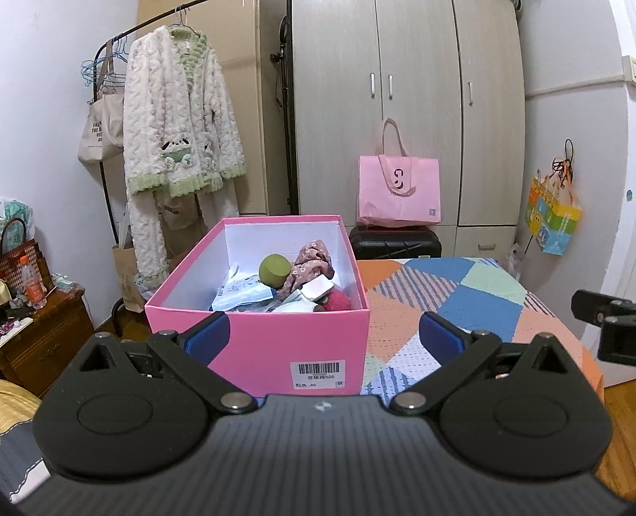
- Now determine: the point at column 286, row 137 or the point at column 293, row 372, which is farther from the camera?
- The point at column 286, row 137 lies farther out.
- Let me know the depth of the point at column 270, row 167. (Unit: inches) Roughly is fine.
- About 53 inches from the camera.
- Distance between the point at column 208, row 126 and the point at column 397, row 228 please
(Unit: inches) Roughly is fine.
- I'd say 34 inches.
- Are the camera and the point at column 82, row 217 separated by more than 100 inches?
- No
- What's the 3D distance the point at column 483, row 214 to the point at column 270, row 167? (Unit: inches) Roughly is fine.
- About 40 inches apart.
